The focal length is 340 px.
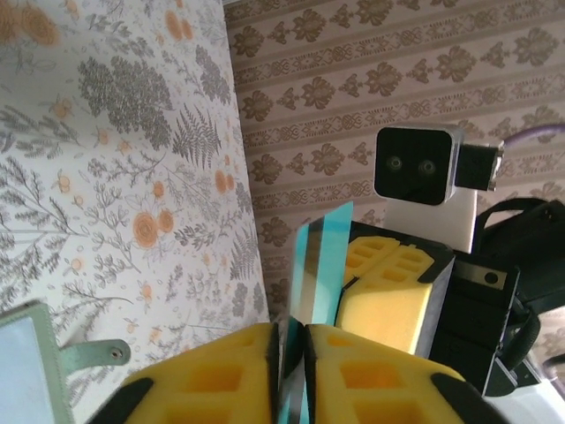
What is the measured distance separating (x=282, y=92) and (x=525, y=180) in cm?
50.2

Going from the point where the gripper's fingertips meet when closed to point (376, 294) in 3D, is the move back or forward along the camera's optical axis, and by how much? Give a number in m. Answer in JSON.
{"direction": "forward", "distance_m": 0.034}

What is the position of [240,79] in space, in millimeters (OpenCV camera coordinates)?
(-100, -296, 765)

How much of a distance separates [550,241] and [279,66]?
64.7cm

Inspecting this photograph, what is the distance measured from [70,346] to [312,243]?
26.5 centimetres

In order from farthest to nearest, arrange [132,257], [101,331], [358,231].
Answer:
1. [132,257]
2. [101,331]
3. [358,231]

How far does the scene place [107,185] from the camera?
12.91 inches

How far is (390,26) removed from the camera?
0.674 meters

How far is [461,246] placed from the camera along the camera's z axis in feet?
0.634

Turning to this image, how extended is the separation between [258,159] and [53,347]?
1.869ft

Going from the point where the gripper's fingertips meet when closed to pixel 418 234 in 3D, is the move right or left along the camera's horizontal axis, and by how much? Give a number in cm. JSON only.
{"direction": "right", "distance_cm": 7.6}

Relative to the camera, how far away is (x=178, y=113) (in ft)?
1.545

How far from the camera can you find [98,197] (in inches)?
12.47

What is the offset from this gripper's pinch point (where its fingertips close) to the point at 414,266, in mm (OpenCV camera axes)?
(54, -11, 54)

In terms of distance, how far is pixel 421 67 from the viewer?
665 mm

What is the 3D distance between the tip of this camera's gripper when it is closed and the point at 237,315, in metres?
0.509

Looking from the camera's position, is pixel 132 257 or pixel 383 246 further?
pixel 132 257

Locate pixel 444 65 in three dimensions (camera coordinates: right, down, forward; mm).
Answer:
(305, -281, 654)

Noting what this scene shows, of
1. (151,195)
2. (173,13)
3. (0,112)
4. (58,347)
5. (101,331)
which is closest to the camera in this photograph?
(0,112)

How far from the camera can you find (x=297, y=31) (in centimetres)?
72.2

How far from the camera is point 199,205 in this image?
497 mm

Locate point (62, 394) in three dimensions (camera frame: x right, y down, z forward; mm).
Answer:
(-169, 138, 258)

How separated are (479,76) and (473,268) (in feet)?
1.982

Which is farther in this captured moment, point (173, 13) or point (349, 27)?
point (349, 27)

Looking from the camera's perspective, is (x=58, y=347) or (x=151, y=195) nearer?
(x=58, y=347)

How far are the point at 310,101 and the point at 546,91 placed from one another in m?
0.432

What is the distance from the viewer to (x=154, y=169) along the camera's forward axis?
40.2 cm
